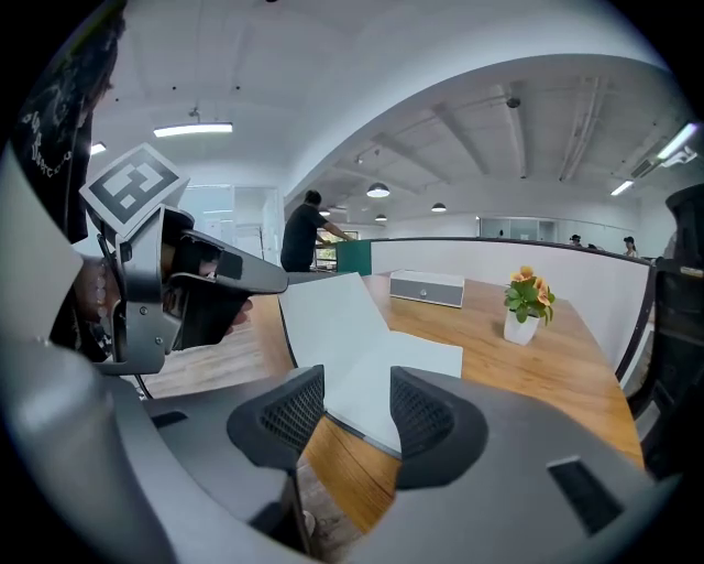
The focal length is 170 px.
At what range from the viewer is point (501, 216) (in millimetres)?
3708

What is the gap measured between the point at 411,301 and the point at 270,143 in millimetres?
4153

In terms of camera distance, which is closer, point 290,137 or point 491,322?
point 491,322

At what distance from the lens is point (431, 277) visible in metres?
0.54

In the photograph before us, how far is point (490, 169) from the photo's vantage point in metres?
3.39

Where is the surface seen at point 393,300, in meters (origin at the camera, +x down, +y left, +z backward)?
(0.048, -0.124, -0.553)

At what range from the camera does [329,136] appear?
169.8cm

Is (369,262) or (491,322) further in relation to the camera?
(369,262)

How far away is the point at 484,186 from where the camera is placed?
3808 millimetres

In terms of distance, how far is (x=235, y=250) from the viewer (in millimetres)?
116

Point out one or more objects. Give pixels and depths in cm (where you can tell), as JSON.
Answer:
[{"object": "raised cover", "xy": [336, 314]}, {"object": "flat page", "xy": [425, 357], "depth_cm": 25.1}]

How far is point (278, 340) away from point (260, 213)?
4.51m

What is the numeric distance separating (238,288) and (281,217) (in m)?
3.95

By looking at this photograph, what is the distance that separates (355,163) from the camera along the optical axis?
353.8 centimetres

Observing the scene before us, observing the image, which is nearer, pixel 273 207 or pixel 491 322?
pixel 491 322

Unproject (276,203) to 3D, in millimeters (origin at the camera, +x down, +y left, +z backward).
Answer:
(-1805, 1736, -3216)

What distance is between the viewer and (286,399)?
0.222 feet

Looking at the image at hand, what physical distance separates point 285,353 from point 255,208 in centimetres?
454.7
